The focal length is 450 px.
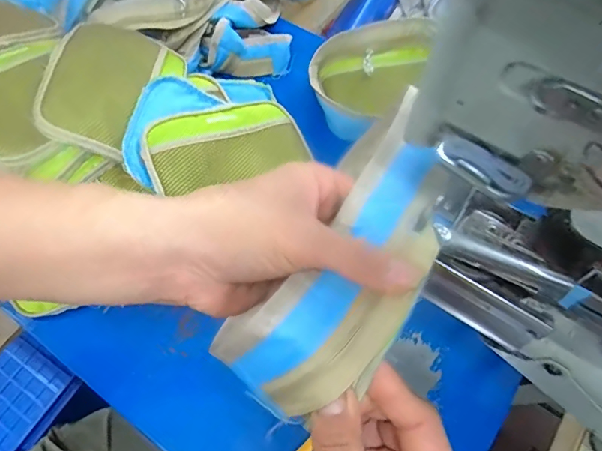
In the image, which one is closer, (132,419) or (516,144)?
(516,144)

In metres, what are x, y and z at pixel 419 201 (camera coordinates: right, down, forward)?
(0.065, -0.013, 0.252)

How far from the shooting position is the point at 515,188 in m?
0.163

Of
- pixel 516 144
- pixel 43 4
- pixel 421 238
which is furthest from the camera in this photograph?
pixel 43 4

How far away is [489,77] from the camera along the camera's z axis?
13.9cm

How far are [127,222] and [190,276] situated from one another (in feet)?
0.130

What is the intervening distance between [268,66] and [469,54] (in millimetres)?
535

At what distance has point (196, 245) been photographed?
0.202 metres

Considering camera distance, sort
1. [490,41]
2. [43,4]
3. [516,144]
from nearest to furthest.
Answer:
1. [490,41]
2. [516,144]
3. [43,4]

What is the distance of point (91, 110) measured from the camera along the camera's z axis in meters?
0.458

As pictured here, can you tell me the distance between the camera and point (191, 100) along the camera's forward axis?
0.500 meters

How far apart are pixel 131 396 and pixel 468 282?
0.390 meters

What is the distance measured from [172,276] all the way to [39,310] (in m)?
0.332

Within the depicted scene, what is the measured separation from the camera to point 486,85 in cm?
14.3

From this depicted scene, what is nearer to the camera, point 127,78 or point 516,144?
point 516,144

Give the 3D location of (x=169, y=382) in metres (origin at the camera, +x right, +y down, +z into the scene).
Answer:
(-0.143, 0.170, 0.474)

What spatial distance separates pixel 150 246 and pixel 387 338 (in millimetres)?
121

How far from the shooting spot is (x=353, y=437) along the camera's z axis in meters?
0.205

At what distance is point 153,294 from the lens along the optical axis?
8.61 inches

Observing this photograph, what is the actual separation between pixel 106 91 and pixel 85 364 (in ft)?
0.988

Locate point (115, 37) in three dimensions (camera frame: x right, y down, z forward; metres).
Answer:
(-0.219, -0.223, 0.515)

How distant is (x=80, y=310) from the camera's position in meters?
0.484

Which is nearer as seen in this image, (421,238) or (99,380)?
(421,238)
